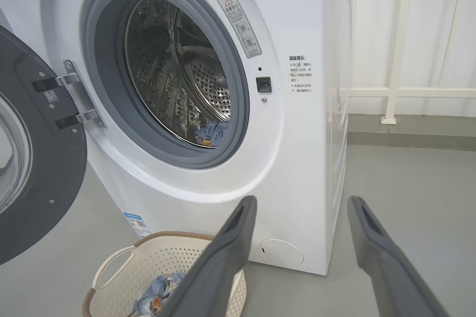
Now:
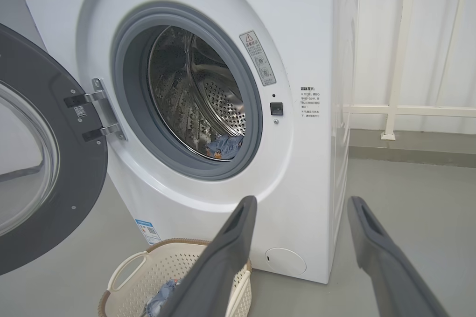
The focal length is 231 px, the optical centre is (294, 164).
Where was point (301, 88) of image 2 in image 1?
[290, 58]
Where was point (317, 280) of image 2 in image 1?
[315, 272]
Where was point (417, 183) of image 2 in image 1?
[419, 168]
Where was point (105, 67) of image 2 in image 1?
[76, 47]
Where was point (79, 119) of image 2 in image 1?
[51, 105]
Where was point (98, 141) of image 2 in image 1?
[74, 129]
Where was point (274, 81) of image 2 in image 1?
[259, 51]
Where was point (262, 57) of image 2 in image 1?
[244, 24]
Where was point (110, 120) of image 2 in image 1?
[86, 106]
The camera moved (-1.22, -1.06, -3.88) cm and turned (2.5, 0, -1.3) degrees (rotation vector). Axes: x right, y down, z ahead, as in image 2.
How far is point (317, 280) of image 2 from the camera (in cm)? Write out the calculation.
Same point in image 1: (315, 272)
Lens distortion: small
With the camera's turn undone = (315, 272) rotated by (-2.5, 0, 1.3) degrees = (313, 285)
Disparity in y = 285 - 280 = 5 px, too small to triangulate
Estimated depth ≈ 53.9 cm
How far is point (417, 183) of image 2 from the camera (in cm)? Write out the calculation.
Same point in image 1: (419, 168)
Lens distortion: small
With the camera's turn undone = (419, 168) rotated by (-2.5, 0, 1.3) degrees = (419, 181)
Disparity in x = 419 - 417 = 2 px, too small to triangulate
Estimated depth ≈ 85.8 cm
